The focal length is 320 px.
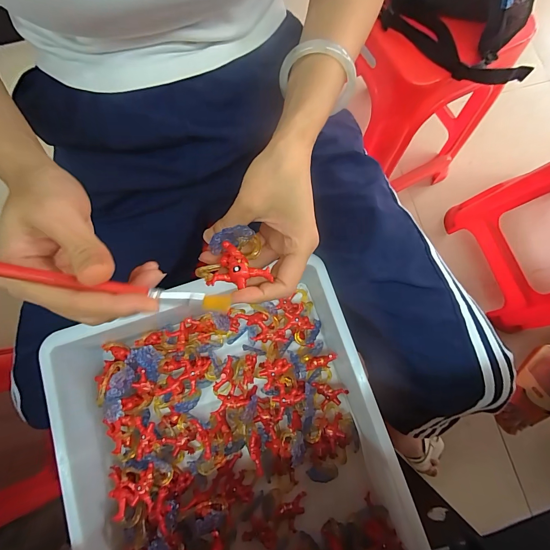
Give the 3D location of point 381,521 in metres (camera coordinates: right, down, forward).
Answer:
(0.131, 0.305, 0.397)

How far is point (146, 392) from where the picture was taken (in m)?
0.429

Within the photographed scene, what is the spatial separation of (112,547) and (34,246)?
0.375 metres

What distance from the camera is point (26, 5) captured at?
0.222 metres

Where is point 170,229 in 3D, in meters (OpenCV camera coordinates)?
(-0.133, -0.057, 0.406)

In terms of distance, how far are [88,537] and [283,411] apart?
24.1 centimetres

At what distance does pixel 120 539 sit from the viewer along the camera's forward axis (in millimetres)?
374

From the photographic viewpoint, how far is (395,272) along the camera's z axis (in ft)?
1.126

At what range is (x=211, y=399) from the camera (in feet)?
1.471

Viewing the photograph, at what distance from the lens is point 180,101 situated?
296mm

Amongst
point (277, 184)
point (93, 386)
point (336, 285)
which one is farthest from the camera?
point (93, 386)

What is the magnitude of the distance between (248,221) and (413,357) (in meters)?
0.250

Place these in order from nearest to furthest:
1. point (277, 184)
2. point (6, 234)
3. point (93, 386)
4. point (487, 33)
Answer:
point (6, 234) → point (277, 184) → point (93, 386) → point (487, 33)

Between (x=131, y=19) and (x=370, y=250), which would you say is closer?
(x=131, y=19)

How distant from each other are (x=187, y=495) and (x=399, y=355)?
0.318 meters

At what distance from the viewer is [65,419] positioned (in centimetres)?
35.7

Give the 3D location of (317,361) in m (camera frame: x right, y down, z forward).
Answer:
(0.055, 0.113, 0.417)

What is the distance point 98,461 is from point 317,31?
0.519 m

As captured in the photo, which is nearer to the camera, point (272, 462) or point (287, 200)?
point (287, 200)

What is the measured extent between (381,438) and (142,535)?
0.935 feet

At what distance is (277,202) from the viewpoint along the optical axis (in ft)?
0.775

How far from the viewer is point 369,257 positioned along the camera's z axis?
35.2cm
